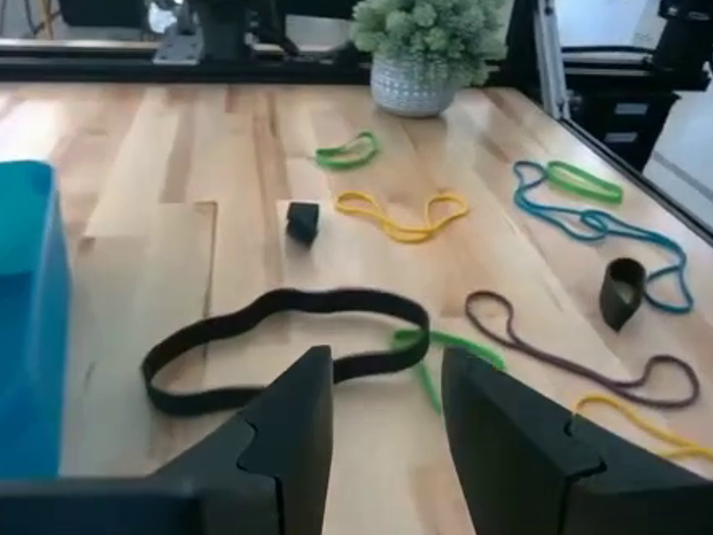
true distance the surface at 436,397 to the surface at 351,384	4 cm
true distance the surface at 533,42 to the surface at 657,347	47 cm
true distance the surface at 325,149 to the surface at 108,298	25 cm
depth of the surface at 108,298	30 cm
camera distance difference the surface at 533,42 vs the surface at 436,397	38 cm
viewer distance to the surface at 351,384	26 cm
